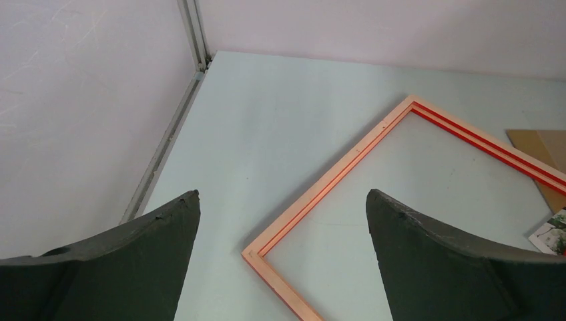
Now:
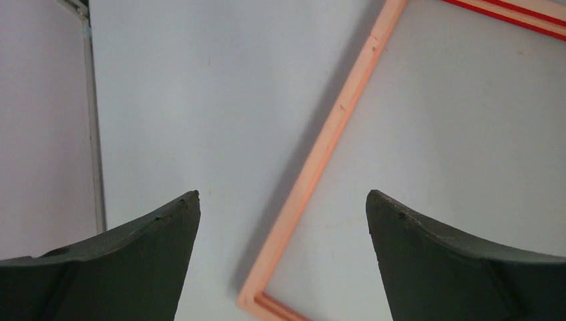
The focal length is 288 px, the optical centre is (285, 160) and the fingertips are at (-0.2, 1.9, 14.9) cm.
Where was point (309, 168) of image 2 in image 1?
[324, 179]
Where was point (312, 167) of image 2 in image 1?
[326, 178]
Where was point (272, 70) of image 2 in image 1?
[315, 122]
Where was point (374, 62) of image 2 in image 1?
[383, 135]
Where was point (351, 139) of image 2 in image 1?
[357, 174]
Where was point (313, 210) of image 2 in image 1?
[318, 210]
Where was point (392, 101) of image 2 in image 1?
[390, 161]
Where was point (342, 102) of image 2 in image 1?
[358, 148]
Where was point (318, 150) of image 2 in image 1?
[334, 169]
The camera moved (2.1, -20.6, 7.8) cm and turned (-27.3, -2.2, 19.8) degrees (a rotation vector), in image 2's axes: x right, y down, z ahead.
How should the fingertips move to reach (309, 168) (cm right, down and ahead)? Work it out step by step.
Same point in image 1: (324, 179)
Lens distortion: small
With the camera's turn undone = (324, 179) rotated by (27.3, 2.2, -19.8) degrees = (319, 18)
Disparity in y = 18 - 168 = -150 px
Pixels from centre = 18 - 160 = -142 px
Depth = (focal length * move down - pixels from centre * move ahead) / disparity = (288 * (-20.6) - (-142) * 7.8) / (-150) = (-5932.8 - (-1107.6)) / (-150) = -4825.2 / (-150) = 32.2 cm
Right of the camera = (x - centre x) * depth / focal length = (309 - 285) * 32.2 / 288 = 2.7 cm
Down from the camera = (y - centre y) * depth / focal length = (168 - 160) * 32.2 / 288 = 0.9 cm
From the fingertips = (right, down, depth) - fingertips = (2.7, 0.9, 32.2) - (-0.2, 1.9, 14.9) = (2.9, -1.0, 17.3) cm
Between the fingers? no
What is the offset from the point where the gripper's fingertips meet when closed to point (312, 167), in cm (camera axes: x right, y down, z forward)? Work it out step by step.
Same point in image 1: (326, 178)
Lens distortion: small
With the camera's turn undone = (326, 178) rotated by (27.3, 2.2, -19.8) degrees = (321, 16)
Disparity in y = 16 - 167 = -151 px
Pixels from centre = 16 - 160 = -144 px
Depth = (focal length * move down - pixels from centre * move ahead) / disparity = (288 * (-20.6) - (-144) * 7.8) / (-151) = (-5932.8 - (-1123.2)) / (-151) = -4809.6 / (-151) = 31.9 cm
Right of the camera = (x - centre x) * depth / focal length = (312 - 285) * 31.9 / 288 = 3.0 cm
Down from the camera = (y - centre y) * depth / focal length = (167 - 160) * 31.9 / 288 = 0.8 cm
From the fingertips = (right, down, depth) - fingertips = (3.0, 0.8, 31.9) - (-0.2, 1.9, 14.9) = (3.2, -1.1, 17.0) cm
Between the fingers? no
